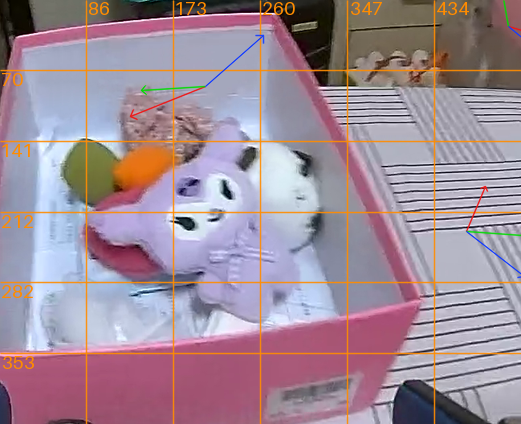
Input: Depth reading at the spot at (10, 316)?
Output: 29.3 cm
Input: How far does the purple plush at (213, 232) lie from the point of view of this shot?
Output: 33.0 cm
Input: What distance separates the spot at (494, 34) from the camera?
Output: 124.8 cm
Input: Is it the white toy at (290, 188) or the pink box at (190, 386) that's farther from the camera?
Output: the white toy
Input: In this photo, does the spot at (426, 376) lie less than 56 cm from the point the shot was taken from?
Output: yes
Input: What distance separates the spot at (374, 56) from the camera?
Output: 139.1 cm
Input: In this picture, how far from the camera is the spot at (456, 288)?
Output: 40.2 cm
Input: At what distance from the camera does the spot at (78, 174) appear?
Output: 39.1 cm
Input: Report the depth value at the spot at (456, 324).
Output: 37.9 cm
